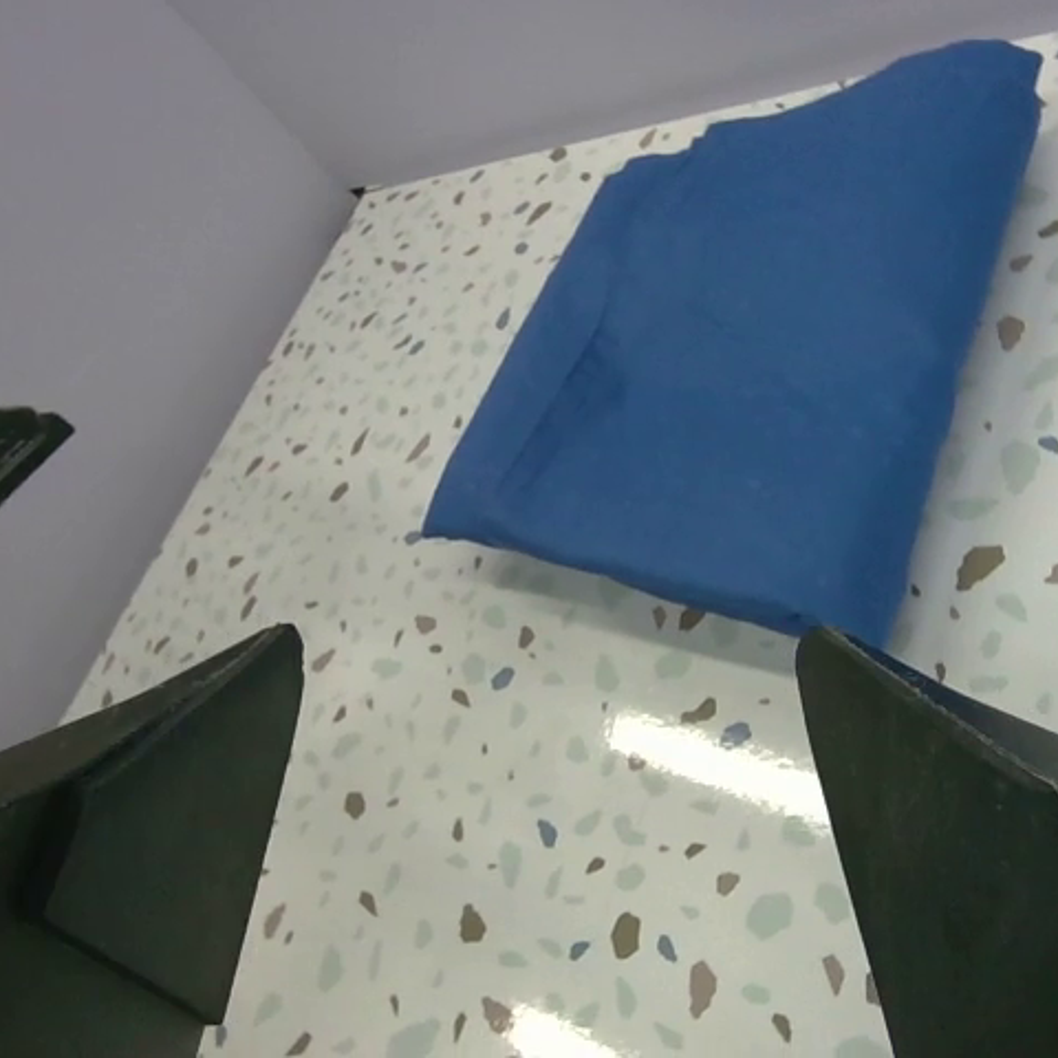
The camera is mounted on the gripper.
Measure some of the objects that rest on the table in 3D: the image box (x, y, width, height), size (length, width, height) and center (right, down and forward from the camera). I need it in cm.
- blue cloth: [423, 42, 617, 602]; [30.0, 24.8, 8.0]; [10.3, -9.7, 45.0] cm

